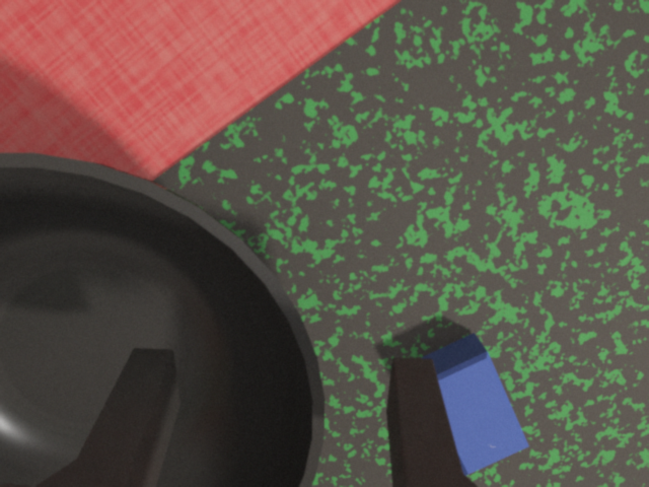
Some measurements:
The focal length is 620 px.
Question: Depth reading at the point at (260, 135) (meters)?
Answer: Around 0.173 m

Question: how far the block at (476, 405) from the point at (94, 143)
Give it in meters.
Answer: Around 0.137 m

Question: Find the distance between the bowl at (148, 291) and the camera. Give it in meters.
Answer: Around 0.180 m

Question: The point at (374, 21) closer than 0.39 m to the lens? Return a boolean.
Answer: True

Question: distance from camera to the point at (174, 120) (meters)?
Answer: Around 0.171 m

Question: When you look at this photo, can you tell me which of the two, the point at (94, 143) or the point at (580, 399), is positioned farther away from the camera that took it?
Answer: The point at (580, 399)

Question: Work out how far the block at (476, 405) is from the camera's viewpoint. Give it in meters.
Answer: Around 0.191 m

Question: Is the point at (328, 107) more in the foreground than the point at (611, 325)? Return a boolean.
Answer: True

